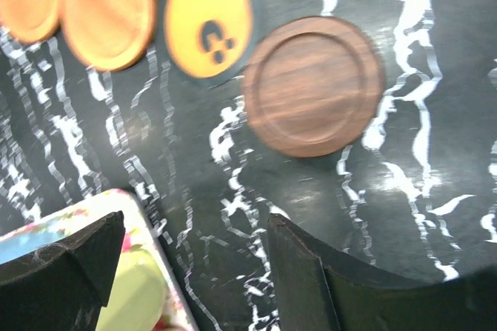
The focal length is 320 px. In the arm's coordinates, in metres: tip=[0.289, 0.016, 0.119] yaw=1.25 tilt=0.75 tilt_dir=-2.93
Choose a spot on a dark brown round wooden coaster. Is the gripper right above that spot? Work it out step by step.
Dark brown round wooden coaster: at (313, 85)
Going straight down, the gripper lands at: (257, 172)
Offset right in the image ≈ 0.038 m
Offset up in the image ≈ 0.063 m
Image right, in the arm's axes = (cos(yaw), sin(yaw)) = (cos(1.25), sin(1.25)) = (0.315, 0.949)
Image up, in the arm's axes = (-sin(yaw), cos(yaw)) = (-0.949, 0.315)
Move = offset right · image right + offset up · image up = 0.038 · (0.315, 0.949) + 0.063 · (-0.949, 0.315) = (-0.048, 0.056) m
New position = tip + move = (0.289, 0.016) + (-0.048, 0.056) = (0.241, 0.072) m
Length of the move = √((-0.048)² + 0.056²) = 0.074 m
Lined up (within 0.02 m)? 0.074 ≥ 0.02, so no
